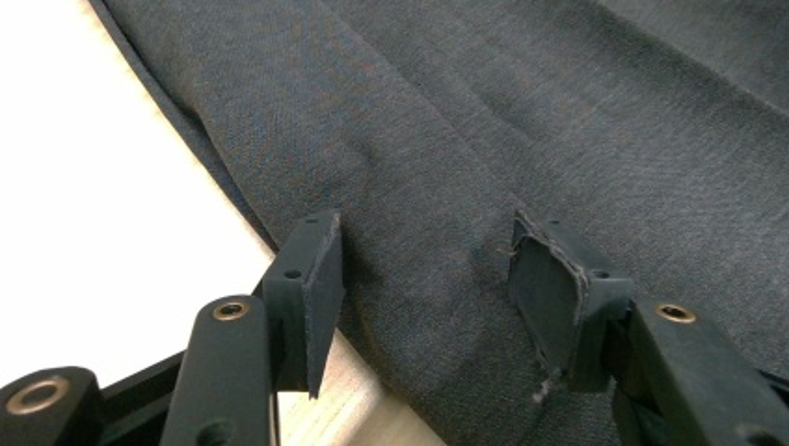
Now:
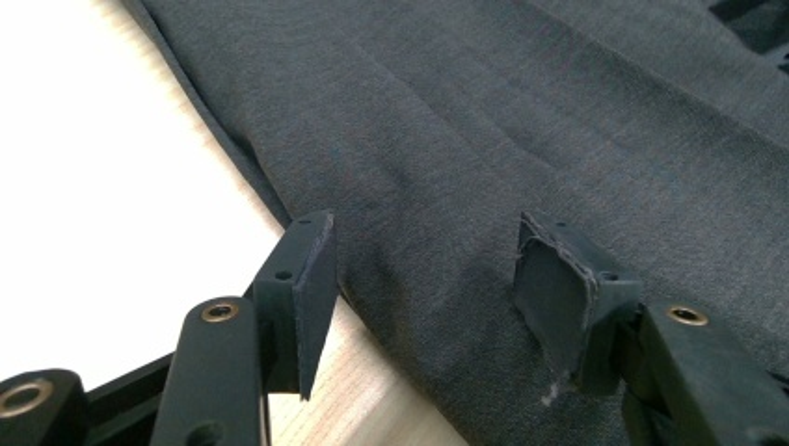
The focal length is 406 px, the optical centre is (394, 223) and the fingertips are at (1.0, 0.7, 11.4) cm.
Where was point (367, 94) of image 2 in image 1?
[331, 58]
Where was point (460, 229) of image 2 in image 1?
[433, 212]
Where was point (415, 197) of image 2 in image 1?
[384, 177]
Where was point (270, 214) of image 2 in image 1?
[224, 195]
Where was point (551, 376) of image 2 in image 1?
[542, 372]
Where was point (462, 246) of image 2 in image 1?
[434, 230]
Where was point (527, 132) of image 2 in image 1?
[505, 99]
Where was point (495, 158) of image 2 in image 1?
[470, 130]
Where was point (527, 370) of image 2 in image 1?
[518, 365]
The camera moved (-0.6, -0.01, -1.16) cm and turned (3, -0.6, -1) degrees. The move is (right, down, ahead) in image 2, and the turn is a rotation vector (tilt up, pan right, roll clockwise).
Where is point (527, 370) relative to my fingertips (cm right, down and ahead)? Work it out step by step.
In image 1: (518, 365)
Lens distortion: small
Corrected for the turn = (518, 365) rotated by (-3, 0.6, 1) degrees = (522, 392)
Shift in y = 392 - 370 = 22 px
Pixels from centre = 392 - 223 = 169 px
Depth = (focal length * move down - pixels from centre * move ahead) / shift = (406 * (-0.01) - 169 * (-1.16)) / 22 = (-4.06 - (-196.04)) / 22 = 191.98 / 22 = 8.7 cm
Right of the camera = (x - centre x) * depth / focal length = (527 - 394) * 8.7 / 406 = 2.8 cm
Down from the camera = (y - centre y) * depth / focal length = (370 - 223) * 8.7 / 406 = 3.1 cm
From the fingertips = (right, down, depth) - fingertips = (2.8, 3.1, 8.7) - (1.0, 0.7, 11.4) = (1.8, 2.4, -2.7) cm
Would closing now pinch that exact spot? maybe
